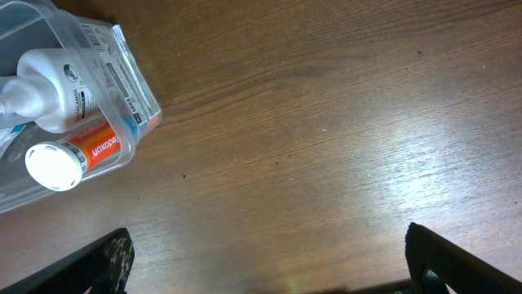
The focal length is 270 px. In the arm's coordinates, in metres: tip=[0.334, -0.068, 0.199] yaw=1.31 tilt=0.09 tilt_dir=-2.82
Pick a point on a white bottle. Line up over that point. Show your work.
White bottle: at (47, 96)
Going straight down, the gripper lands at: (269, 111)
Error right in the image ~ -0.158 m
Error up in the image ~ 0.032 m
Image right, in the arm's axes = (cos(yaw), sin(yaw)) = (cos(1.31), sin(1.31)) = (0.258, 0.966)
Image up, in the arm's axes = (-sin(yaw), cos(yaw)) = (-0.966, 0.258)
Move = error right * image right + error up * image up = -0.158 * (0.258, 0.966) + 0.032 * (-0.966, 0.258) = (-0.072, -0.144) m
Goal = tip + move = (0.334, -0.068) + (-0.072, -0.144) = (0.262, -0.212) m
Length of the move = sqrt((-0.072)**2 + (-0.144)**2) = 0.161 m
Lined up before moving (within 0.02 m)? 0.161 >= 0.02, so no
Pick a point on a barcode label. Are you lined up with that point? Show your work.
Barcode label: at (93, 39)
Going straight down, the gripper lands at: (269, 111)
Error right in the image ~ -0.145 m
Error up in the image ~ 0.072 m
Image right, in the arm's axes = (cos(yaw), sin(yaw)) = (cos(1.31), sin(1.31)) = (0.258, 0.966)
Image up, in the arm's axes = (-sin(yaw), cos(yaw)) = (-0.966, 0.258)
Move = error right * image right + error up * image up = -0.145 * (0.258, 0.966) + 0.072 * (-0.966, 0.258) = (-0.107, -0.121) m
Goal = tip + move = (0.334, -0.068) + (-0.107, -0.121) = (0.227, -0.189) m
Length of the move = sqrt((-0.107)**2 + (-0.121)**2) = 0.162 m
Lined up (within 0.02 m)? 0.162 >= 0.02, so no
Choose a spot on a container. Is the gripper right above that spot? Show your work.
Container: at (38, 27)
Going straight down, the gripper lands at: (269, 111)
Error right in the image ~ -0.179 m
Error up in the image ~ 0.081 m
Image right, in the arm's axes = (cos(yaw), sin(yaw)) = (cos(1.31), sin(1.31)) = (0.258, 0.966)
Image up, in the arm's axes = (-sin(yaw), cos(yaw)) = (-0.966, 0.258)
Move = error right * image right + error up * image up = -0.179 * (0.258, 0.966) + 0.081 * (-0.966, 0.258) = (-0.124, -0.152) m
Goal = tip + move = (0.334, -0.068) + (-0.124, -0.152) = (0.210, -0.220) m
Length of the move = sqrt((-0.124)**2 + (-0.152)**2) = 0.196 m
Lined up (within 0.02 m)? 0.196 >= 0.02, so no
